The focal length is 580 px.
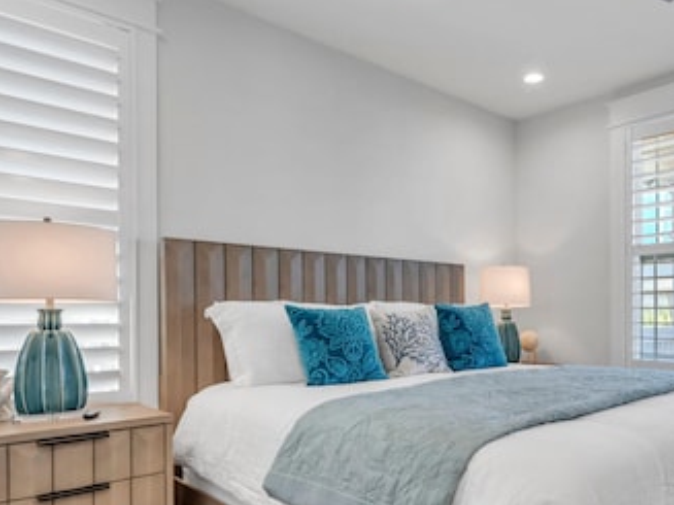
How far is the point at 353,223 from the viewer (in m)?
3.76

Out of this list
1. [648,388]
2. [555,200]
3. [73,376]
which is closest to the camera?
[648,388]

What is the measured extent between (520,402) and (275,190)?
82.0 inches

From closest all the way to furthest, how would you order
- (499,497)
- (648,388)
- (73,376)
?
(499,497) < (648,388) < (73,376)

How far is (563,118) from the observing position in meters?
4.43

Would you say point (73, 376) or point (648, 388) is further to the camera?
point (73, 376)

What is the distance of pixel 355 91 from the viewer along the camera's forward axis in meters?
3.86

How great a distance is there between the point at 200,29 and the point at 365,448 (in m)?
2.49

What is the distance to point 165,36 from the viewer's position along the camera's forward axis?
10.4 ft

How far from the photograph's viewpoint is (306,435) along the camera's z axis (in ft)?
6.07

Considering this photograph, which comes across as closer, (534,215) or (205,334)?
(205,334)

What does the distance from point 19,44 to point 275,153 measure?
119 centimetres

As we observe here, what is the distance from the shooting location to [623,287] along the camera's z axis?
3.79 metres

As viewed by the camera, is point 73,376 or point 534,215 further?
point 534,215

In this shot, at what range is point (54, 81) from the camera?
9.40 ft

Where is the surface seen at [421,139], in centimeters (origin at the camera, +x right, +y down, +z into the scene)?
(63, -79, 419)

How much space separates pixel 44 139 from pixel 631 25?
9.79 ft

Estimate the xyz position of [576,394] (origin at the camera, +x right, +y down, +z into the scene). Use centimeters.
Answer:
(84, 50, 188)

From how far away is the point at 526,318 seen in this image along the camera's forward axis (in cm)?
455

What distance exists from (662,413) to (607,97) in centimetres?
311

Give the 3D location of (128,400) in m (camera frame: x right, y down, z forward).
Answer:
(-0.91, 0.69, 2.86)

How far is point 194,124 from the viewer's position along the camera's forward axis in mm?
3224

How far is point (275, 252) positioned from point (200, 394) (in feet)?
3.09
